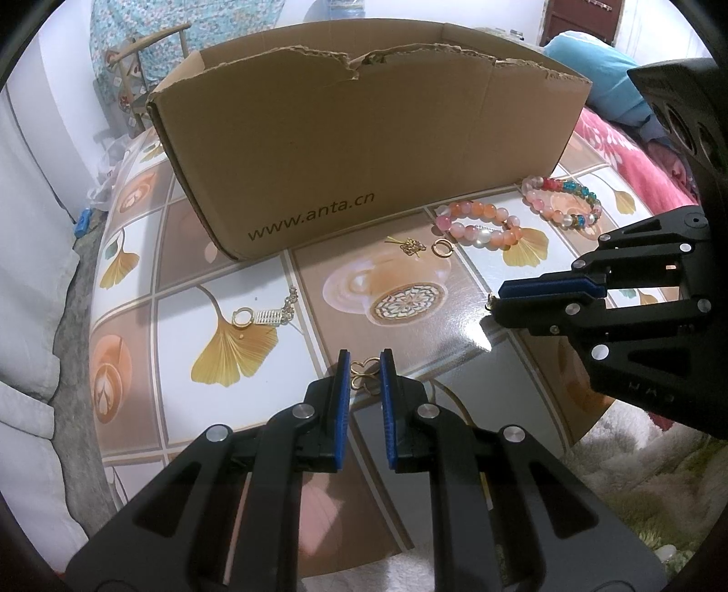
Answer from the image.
Relative to the camera, the point at <185, 405> sits at a depth of 112mm.
The z-distance from the camera to the point at <361, 180> is 142mm.
From the point at <361, 180> to the point at <185, 405> it is 151mm.
The depth of the point at <280, 349> minus the depth of the point at <355, 500> comes out to 37mm.
Seen from the camera, the point at <174, 446> lies at a depth of 100mm.
